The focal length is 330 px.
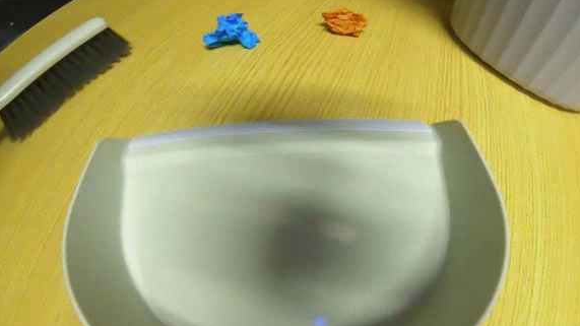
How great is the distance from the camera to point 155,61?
270 millimetres

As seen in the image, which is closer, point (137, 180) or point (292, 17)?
point (137, 180)

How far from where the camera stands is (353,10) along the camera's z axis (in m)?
0.322

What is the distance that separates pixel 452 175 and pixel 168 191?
15.9 centimetres

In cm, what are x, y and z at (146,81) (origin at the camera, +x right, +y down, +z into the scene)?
(-11.9, -8.5, 25.1)

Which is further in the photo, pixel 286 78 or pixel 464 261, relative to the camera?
pixel 286 78

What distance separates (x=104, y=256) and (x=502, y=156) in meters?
0.257

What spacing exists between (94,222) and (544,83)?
1.147 feet

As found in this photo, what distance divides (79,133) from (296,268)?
206 mm

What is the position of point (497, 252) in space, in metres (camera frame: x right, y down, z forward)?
(0.093, 0.039, 0.119)

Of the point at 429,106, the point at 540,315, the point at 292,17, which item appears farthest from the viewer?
the point at 292,17

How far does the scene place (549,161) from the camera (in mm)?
193

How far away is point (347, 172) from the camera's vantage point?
0.174 m

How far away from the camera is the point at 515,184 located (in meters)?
0.180

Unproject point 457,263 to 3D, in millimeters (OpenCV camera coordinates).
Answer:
(83, 51, 136)

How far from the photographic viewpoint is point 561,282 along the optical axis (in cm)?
13.5

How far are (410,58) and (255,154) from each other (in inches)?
7.10

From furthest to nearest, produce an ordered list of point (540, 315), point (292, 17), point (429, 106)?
point (292, 17), point (429, 106), point (540, 315)

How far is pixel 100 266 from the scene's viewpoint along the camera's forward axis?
0.134 meters

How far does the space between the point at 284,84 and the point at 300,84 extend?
11 mm

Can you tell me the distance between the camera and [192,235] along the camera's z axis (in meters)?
0.161

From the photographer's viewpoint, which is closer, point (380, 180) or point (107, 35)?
point (380, 180)

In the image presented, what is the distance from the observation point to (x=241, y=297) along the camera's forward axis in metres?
0.142
